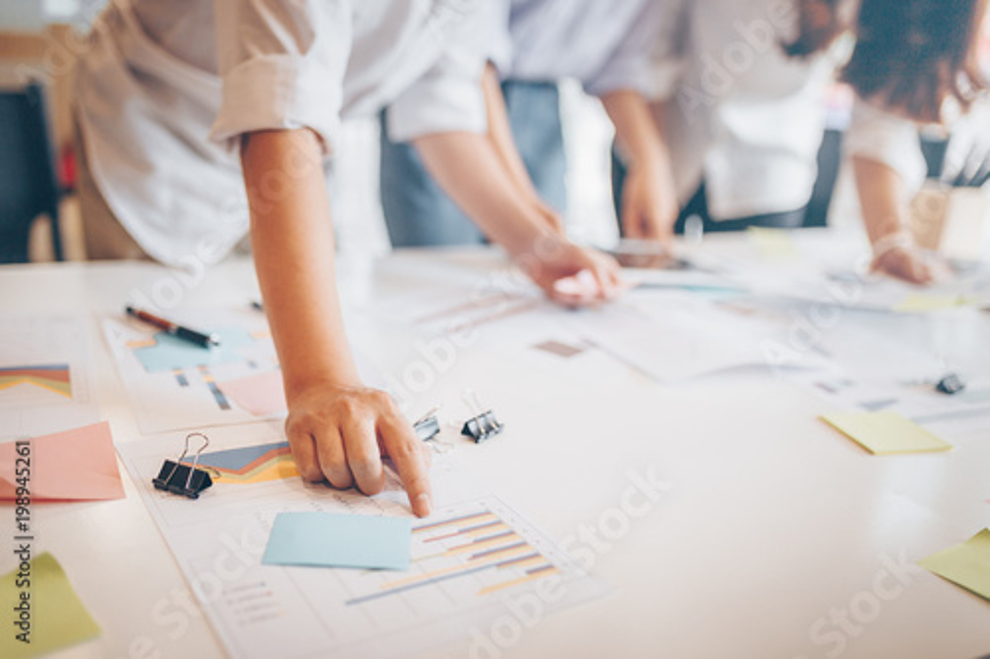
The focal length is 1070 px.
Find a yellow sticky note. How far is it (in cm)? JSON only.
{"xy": [886, 432], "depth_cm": 75.3}
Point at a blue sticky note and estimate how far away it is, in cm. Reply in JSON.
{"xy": [339, 541], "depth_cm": 57.0}
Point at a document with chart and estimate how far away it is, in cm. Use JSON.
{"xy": [345, 598], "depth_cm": 53.2}
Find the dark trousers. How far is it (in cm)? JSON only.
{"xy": [703, 210], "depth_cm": 157.7}
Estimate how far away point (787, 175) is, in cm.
146.3
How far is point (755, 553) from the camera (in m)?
0.599
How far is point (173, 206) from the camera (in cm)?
103.1
